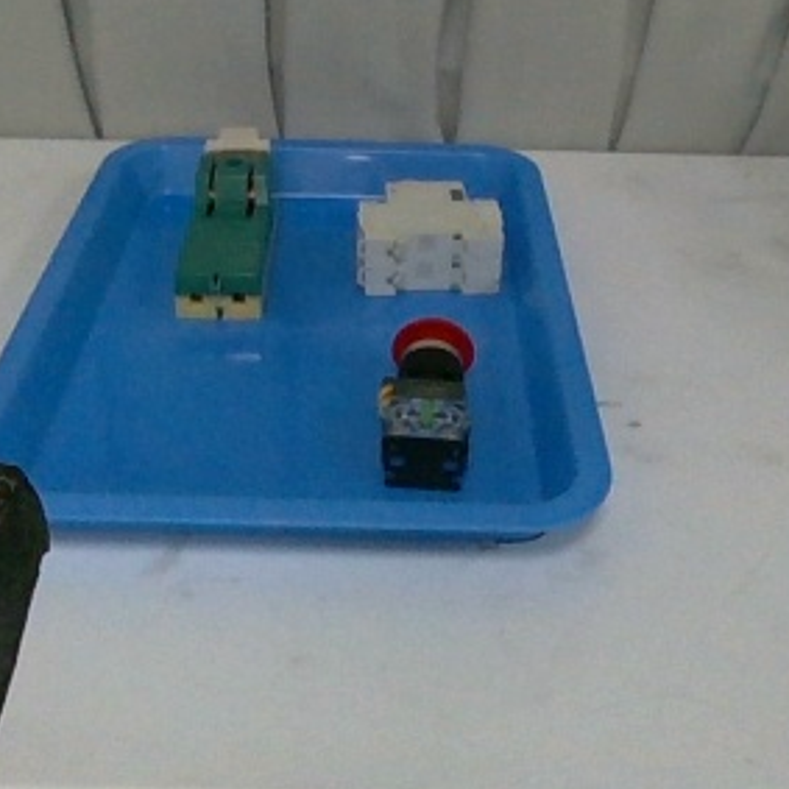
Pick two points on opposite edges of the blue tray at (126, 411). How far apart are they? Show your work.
Real span ~ 26.0 cm
Edge pixels: (19, 328), (582, 345)
Apparent span = sqrt((582 - 19)**2 + (345 - 328)**2) = 563 px
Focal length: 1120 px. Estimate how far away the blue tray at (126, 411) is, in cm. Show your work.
Depth = focal length * real span / apparent span = 1120 * 26.0 / 563 = 51.7 cm
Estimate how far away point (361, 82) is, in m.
0.72
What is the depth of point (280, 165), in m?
0.68
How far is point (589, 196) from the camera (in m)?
0.70
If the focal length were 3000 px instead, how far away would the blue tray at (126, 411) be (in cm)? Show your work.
Depth = focal length * real span / apparent span = 3000 * 26.0 / 563 = 138.5 cm
